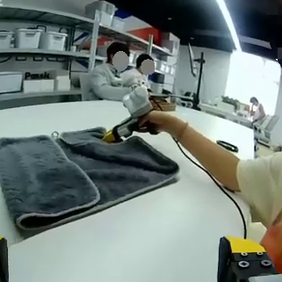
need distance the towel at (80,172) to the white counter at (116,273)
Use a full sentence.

The straight-line distance between the towel at (80,172) and the white counter at (116,273) is 19.9 centimetres.

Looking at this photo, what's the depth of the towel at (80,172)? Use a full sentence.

From where the picture was taken, the towel at (80,172) is about 32.8 centimetres away.

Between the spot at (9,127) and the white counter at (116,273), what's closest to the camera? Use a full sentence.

In this photo, of the spot at (9,127) and the white counter at (116,273), the one closer to the camera is the white counter at (116,273).

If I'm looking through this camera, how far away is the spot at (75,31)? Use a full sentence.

The estimated depth of the spot at (75,31) from the camera is 271.7 centimetres.

